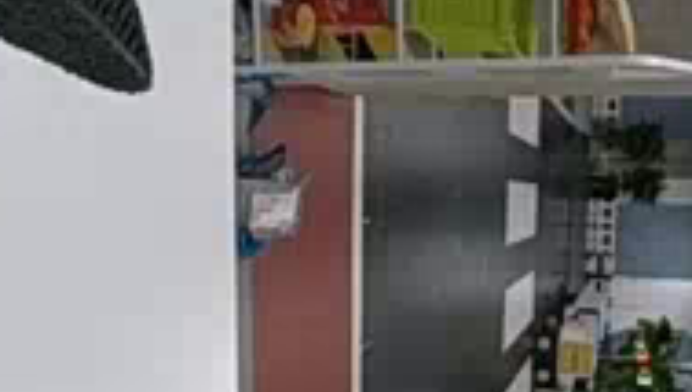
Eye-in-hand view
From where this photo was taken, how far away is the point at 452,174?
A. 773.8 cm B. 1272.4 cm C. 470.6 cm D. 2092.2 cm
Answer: C
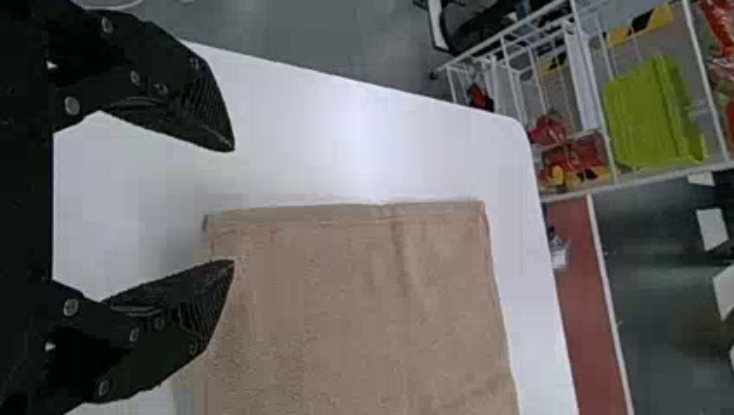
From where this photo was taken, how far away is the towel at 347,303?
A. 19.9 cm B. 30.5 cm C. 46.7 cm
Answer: B
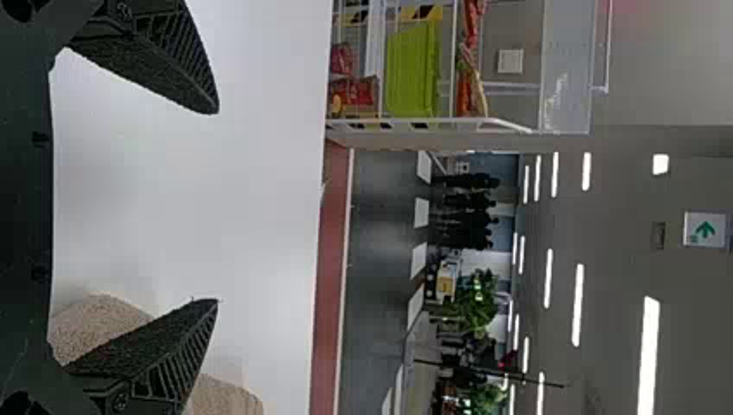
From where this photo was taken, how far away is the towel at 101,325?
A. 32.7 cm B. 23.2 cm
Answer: B
